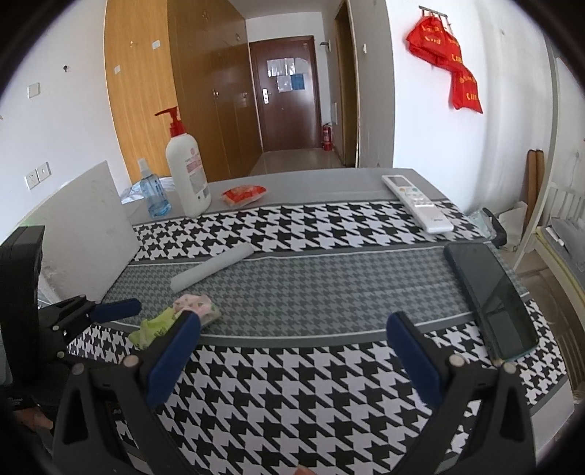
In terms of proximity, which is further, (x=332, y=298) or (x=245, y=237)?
(x=245, y=237)

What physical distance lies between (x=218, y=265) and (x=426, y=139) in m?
1.347

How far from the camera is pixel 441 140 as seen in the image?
1.022m

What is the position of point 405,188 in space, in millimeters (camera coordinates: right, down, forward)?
(191, -102, 339)

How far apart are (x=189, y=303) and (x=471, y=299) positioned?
27.0 centimetres

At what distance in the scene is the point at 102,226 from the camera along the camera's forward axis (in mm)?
226

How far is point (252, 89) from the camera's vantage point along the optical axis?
289.0cm

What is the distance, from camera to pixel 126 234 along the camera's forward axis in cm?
27.7

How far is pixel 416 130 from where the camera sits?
1.014 m

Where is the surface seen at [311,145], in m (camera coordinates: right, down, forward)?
(0.317, -1.760, 3.541)

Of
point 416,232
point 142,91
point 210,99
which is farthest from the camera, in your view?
point 210,99

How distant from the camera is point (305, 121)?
10.751 feet

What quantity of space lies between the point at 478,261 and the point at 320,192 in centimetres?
28.4

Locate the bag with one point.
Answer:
(176, 318)

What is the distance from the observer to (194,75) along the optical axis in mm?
1160

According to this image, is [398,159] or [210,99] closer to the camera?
[398,159]

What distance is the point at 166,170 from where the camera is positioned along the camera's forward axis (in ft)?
4.329

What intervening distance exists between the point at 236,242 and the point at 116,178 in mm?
1563
